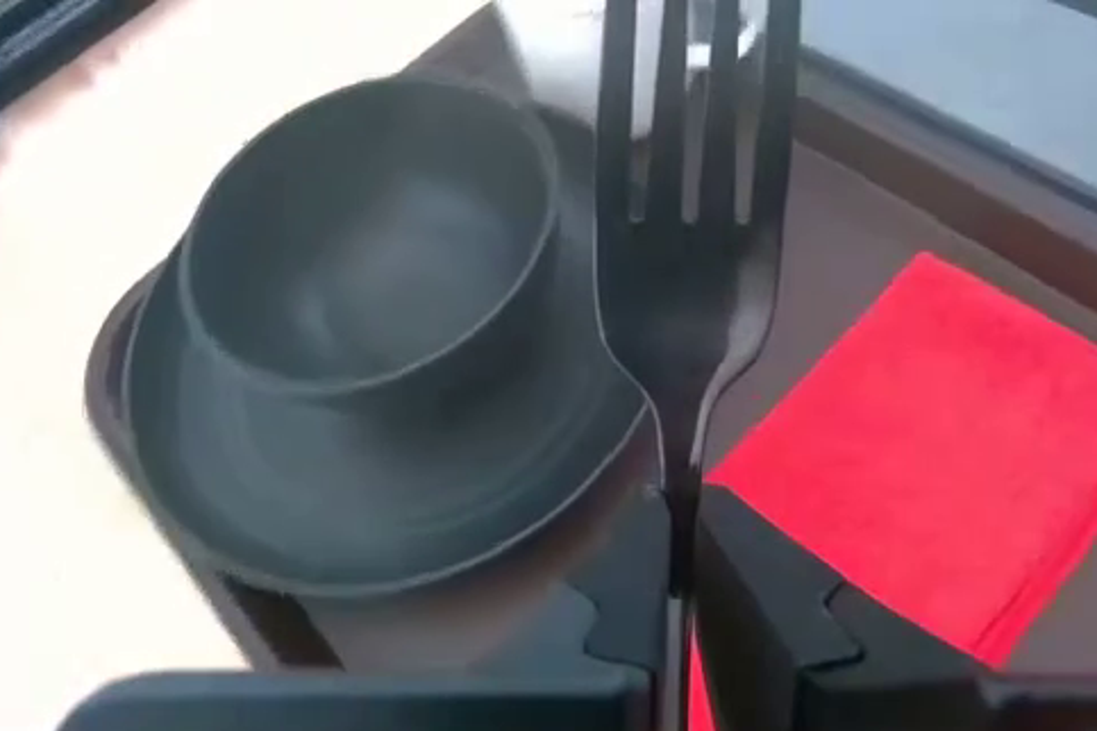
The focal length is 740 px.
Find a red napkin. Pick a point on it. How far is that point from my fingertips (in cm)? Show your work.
Where the fingertips would meet: at (683, 535), depth ≈ 10.9 cm
Red napkin: at (957, 446), depth ≈ 28.1 cm
Forward = object depth − fingertip depth = 28.1 − 10.9 = 17.2 cm
Right of the fingertips ≈ 12.1 cm
Down from the fingertips ≈ -0.5 cm
Total distance = √(forward² + right² + down²) = √(17.2² + 12.1² + (-0.5)²) = 21.0 cm
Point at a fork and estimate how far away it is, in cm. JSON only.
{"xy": [689, 253], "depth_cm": 9.7}
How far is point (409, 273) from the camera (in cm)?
34.0
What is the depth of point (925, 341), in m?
0.302
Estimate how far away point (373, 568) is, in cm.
27.8
